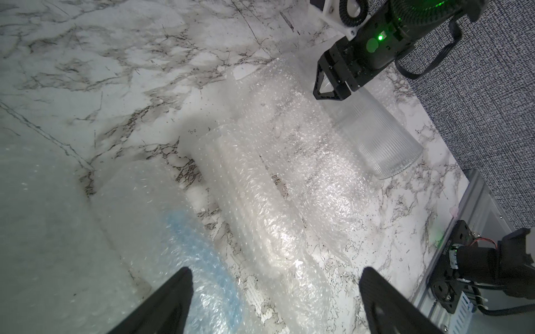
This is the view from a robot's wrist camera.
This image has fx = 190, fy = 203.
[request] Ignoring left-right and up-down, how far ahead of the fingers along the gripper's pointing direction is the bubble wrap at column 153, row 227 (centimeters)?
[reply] 6.8cm
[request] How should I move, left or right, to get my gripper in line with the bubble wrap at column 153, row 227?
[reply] Left
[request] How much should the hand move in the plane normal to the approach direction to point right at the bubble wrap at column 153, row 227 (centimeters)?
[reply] Left 11.0cm and down 3.4cm
